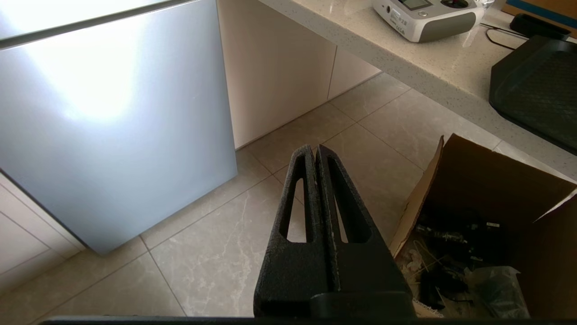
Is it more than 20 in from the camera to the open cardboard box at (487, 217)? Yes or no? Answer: yes
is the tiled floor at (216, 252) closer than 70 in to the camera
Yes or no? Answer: yes
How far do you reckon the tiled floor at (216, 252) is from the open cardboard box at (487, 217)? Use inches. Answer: 43.8
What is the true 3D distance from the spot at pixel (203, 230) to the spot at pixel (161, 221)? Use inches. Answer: 7.2
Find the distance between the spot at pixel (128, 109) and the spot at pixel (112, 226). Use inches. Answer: 18.6
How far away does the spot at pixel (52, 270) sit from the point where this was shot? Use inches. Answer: 41.9
